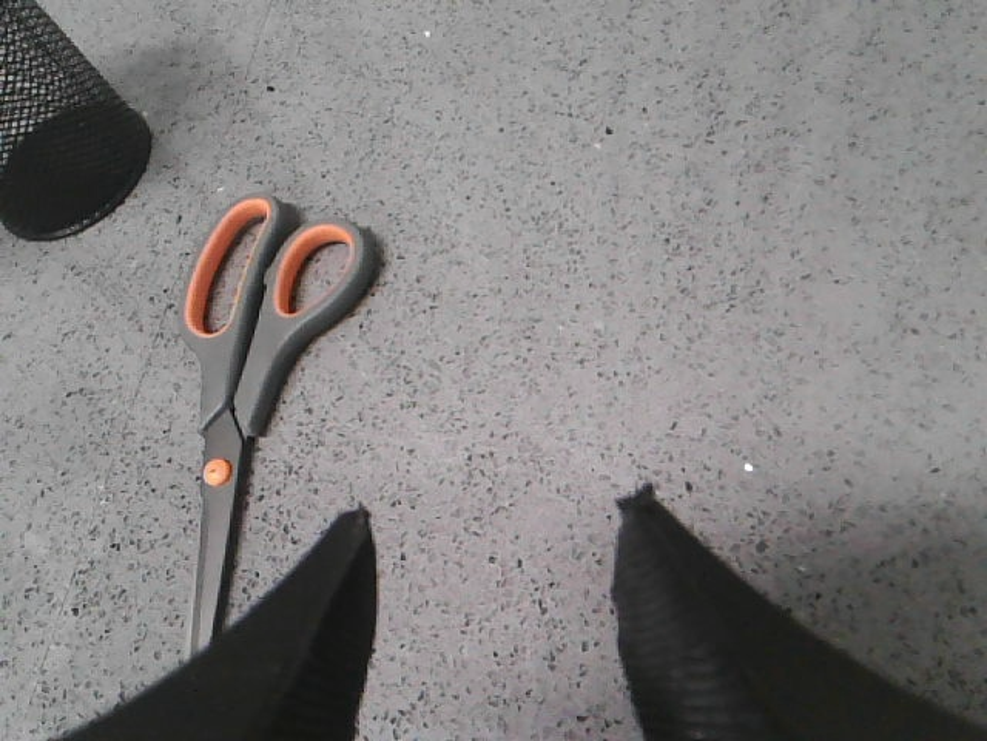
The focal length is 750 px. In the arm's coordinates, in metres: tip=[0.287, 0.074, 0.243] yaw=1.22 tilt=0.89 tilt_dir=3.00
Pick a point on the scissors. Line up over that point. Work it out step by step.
Scissors: pixel (249, 355)
Where the gripper would land: (611, 661)
Error right in the picture: about -0.125 m
Error up in the picture: about 0.115 m
Picture right, in the arm's axes = (cos(yaw), sin(yaw)) = (cos(1.22), sin(1.22)) = (0.344, 0.939)
Picture up, in the arm's axes = (-sin(yaw), cos(yaw)) = (-0.939, 0.344)
Move = error right * picture right + error up * picture up = -0.125 * (0.344, 0.939) + 0.115 * (-0.939, 0.344) = (-0.151, -0.078) m
Target = tip + move = (0.287, 0.074) + (-0.151, -0.078) = (0.136, -0.004) m
Length of the move = sqrt((-0.151)^2 + (-0.078)^2) = 0.170 m
Lined up before moving (within 0.02 m)? 0.170 >= 0.02, so no
